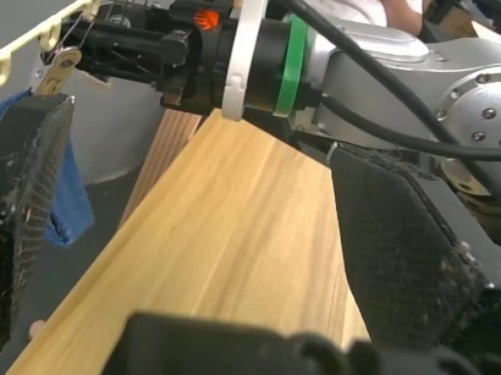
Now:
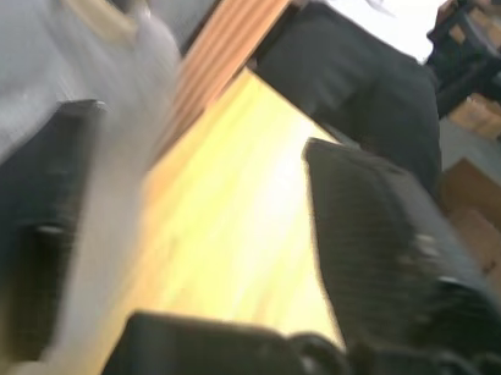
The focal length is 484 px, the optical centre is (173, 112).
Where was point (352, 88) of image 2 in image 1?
hidden
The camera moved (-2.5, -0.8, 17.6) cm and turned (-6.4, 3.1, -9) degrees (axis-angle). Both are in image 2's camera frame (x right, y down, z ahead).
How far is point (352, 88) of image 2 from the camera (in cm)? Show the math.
In image 1: hidden, so can't triangulate
Depth by eye ≈ 94.9 cm
